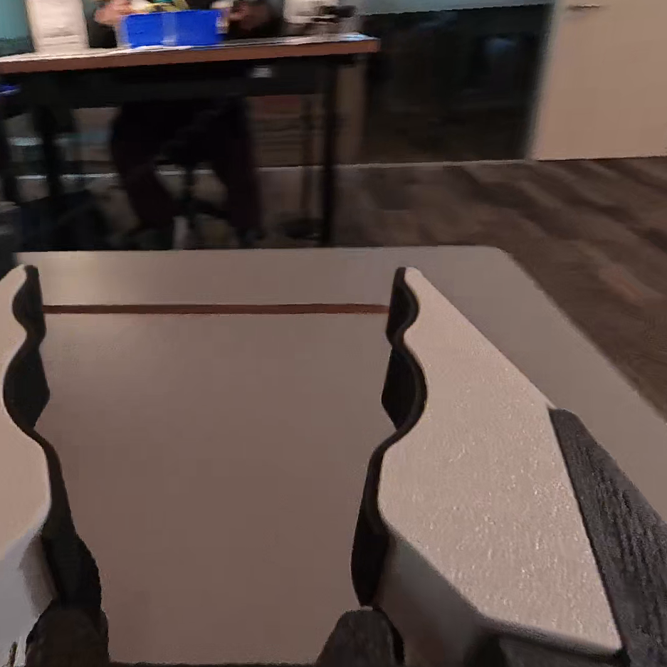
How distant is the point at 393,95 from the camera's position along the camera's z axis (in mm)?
3853

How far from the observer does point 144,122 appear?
5.695 ft

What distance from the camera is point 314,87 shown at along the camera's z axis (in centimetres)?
166.1

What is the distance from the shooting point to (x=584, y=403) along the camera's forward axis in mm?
451

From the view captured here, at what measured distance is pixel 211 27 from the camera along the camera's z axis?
1.648 m

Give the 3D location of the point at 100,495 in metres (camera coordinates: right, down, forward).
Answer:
(-0.146, 0.098, 0.330)

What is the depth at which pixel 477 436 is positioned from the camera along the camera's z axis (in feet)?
0.296

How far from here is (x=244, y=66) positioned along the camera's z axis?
164.0cm

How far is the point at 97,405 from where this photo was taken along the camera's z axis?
40.7 cm

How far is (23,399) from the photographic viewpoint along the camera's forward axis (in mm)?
89
